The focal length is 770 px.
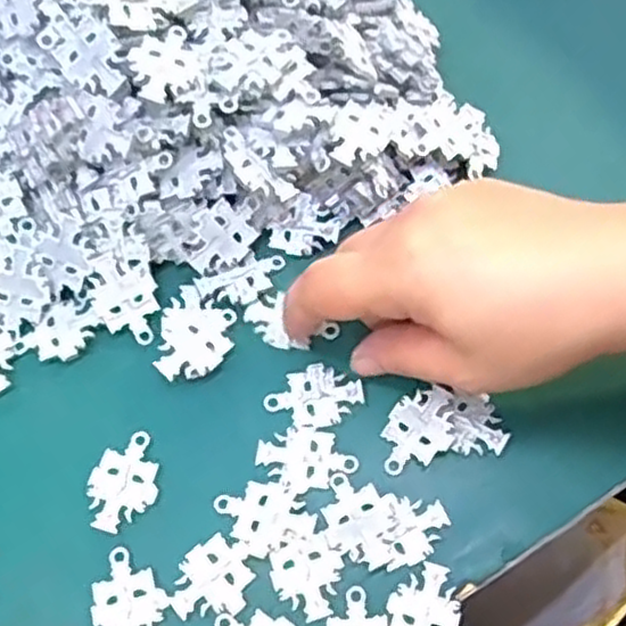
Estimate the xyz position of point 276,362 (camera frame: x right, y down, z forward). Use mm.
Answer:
(-15, 20, 309)

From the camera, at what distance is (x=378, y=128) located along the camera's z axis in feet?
1.05

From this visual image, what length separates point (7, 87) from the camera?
1.066ft

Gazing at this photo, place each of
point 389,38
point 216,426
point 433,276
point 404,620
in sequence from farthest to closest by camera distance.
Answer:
point 389,38
point 216,426
point 404,620
point 433,276

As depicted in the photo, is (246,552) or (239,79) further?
(239,79)

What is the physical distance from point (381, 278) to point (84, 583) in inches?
6.07

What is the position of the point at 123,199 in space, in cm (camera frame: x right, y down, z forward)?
(-7.6, -4.5, 31.5)

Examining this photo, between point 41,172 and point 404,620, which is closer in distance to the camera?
point 404,620

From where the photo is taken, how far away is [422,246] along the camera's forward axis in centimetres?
24.4

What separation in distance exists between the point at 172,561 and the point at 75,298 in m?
0.11

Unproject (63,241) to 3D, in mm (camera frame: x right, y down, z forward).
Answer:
(-100, -28, 312)

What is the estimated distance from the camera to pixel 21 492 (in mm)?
293

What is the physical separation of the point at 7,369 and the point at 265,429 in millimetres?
107

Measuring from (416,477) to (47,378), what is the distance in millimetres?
151

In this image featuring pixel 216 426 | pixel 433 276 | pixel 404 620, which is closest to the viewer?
pixel 433 276

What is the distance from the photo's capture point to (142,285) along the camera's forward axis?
31.4 cm

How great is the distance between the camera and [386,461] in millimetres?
292

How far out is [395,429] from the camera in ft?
0.97

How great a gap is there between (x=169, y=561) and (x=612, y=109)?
0.931 ft

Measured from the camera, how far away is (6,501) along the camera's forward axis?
0.958ft

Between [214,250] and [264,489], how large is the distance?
0.326ft

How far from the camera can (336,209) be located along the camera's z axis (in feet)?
1.09
